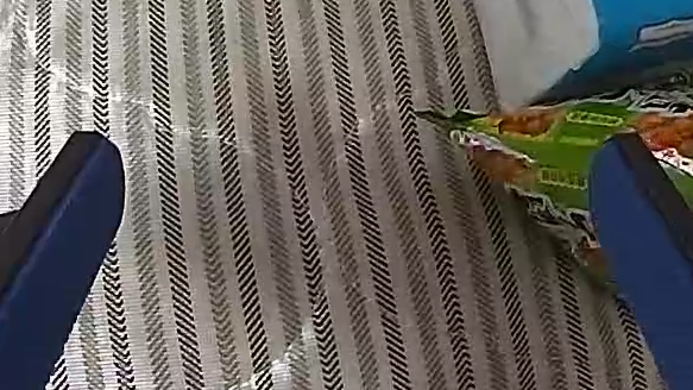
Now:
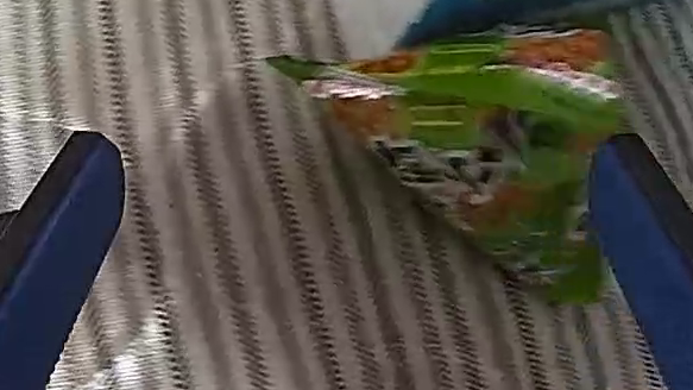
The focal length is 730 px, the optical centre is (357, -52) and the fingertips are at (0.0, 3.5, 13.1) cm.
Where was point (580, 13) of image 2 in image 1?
out of view
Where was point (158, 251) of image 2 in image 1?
[317, 263]
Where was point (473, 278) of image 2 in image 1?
[595, 309]
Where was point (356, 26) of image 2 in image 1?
[508, 67]
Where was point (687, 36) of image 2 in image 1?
out of view
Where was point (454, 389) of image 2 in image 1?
out of view
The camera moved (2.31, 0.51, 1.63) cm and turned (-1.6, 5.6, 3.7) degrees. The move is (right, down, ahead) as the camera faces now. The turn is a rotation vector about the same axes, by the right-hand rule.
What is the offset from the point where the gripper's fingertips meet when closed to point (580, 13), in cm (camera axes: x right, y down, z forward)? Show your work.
In image 1: out of view, so can't triangulate
Depth ≈ 18.1 cm
Right of the camera ≈ 5.7 cm
Down from the camera ≈ 1.7 cm
Offset = (right, down, depth) − fingertips = (5.7, 1.7, 18.1) − (0.0, 3.5, 13.1) = (5.7, -1.8, 5.0) cm
Between the fingers? no
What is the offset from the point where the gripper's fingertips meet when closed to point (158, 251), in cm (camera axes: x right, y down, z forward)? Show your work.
In image 1: (317, 263)
Lens distortion: too large to triangulate
Depth ≈ 14.8 cm
Right of the camera ≈ -4.4 cm
Down from the camera ≈ 6.7 cm
Offset = (right, down, depth) − fingertips = (-4.4, 6.7, 14.8) − (0.0, 3.5, 13.1) = (-4.4, 3.2, 1.7) cm
Between the fingers? no
